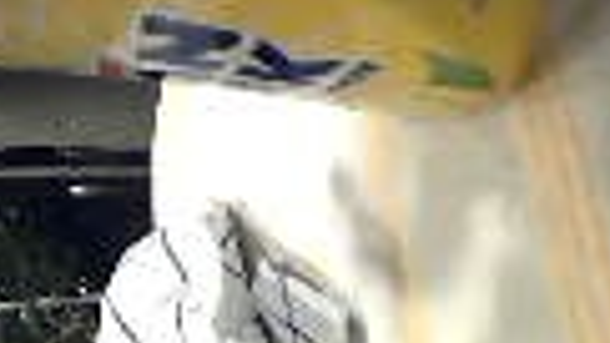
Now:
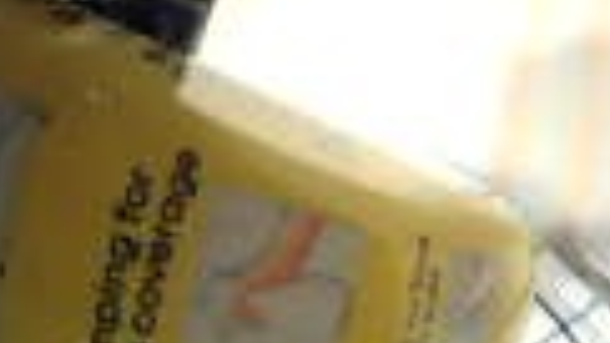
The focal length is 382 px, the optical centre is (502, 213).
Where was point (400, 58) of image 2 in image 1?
[189, 126]
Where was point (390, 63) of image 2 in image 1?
[186, 135]
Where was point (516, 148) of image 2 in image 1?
[227, 152]
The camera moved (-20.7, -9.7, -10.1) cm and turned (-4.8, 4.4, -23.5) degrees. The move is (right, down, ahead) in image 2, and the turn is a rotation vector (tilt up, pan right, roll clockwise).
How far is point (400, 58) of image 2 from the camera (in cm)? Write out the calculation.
Same point in image 1: (189, 126)
Lens distortion: too large to triangulate
Estimated depth ≈ 43.4 cm
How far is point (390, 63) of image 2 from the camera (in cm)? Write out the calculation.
Same point in image 1: (186, 135)
Lens distortion: too large to triangulate
Estimated depth ≈ 44.2 cm
